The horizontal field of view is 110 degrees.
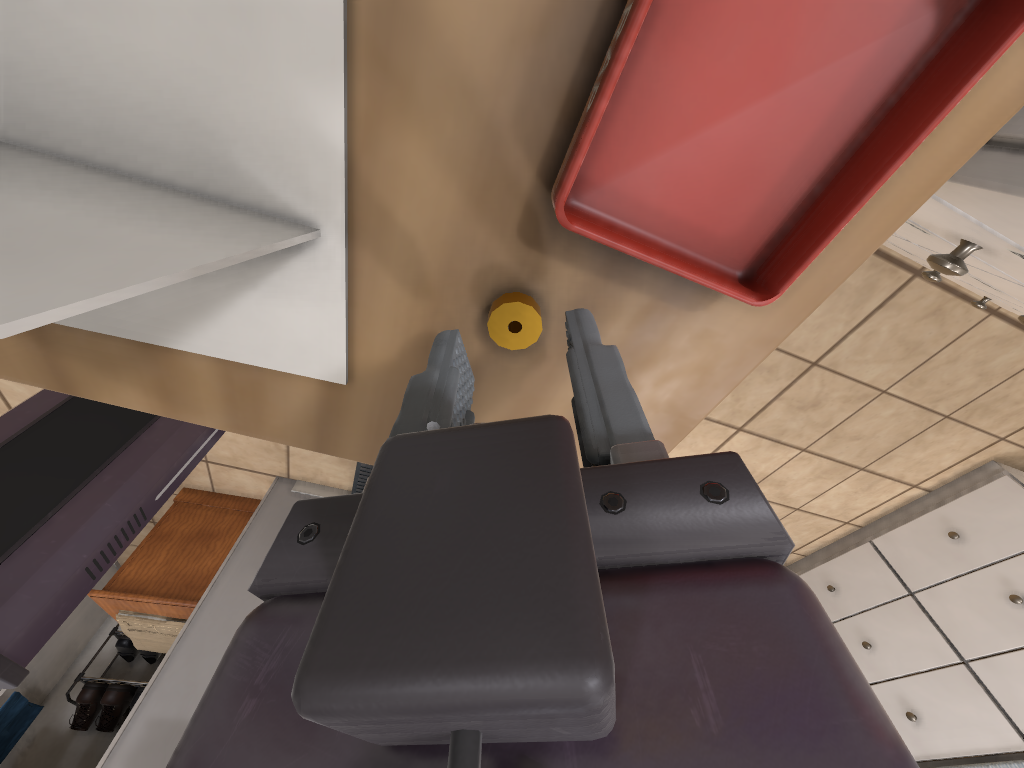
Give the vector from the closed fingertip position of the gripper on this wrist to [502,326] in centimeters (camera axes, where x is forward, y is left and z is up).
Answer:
(1.1, 0.7, 1.1)

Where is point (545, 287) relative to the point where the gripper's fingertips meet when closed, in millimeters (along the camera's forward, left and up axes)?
(14, -14, 30)

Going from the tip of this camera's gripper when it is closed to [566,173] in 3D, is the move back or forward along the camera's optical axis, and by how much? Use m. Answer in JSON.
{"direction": "back", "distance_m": 0.035}

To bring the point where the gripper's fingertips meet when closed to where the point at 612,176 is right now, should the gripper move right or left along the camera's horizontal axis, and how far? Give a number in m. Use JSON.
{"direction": "right", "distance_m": 0.036}

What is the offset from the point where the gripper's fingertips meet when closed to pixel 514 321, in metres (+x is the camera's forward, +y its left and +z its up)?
(0.022, 0.001, 0.015)

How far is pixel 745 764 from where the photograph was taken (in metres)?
0.04

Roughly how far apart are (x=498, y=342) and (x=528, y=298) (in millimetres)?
25

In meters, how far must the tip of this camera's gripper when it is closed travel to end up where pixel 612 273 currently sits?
0.06

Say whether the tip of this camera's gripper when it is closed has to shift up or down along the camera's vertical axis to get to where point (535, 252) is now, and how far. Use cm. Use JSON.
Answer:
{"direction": "up", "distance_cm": 4.2}

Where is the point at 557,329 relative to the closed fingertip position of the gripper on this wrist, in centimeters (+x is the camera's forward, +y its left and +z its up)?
(2.8, -2.1, 1.2)

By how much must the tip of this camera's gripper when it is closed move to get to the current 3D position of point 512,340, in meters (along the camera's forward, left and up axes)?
(0.016, 0.002, 0.005)

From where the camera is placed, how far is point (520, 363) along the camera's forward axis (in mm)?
199

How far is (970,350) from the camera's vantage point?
3.879 feet

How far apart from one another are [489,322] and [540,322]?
0.077 ft

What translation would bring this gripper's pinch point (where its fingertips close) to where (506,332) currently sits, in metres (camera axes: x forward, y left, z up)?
(0.013, 0.005, 0.008)

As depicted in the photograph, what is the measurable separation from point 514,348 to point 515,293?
0.086 ft

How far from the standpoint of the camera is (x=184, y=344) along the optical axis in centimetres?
19.0

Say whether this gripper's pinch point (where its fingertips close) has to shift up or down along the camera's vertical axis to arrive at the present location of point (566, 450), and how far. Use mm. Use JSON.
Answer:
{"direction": "down", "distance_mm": 25}

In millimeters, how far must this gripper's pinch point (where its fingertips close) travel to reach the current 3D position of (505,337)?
17

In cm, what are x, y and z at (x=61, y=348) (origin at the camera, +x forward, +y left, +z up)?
(19.6, 24.5, 1.9)
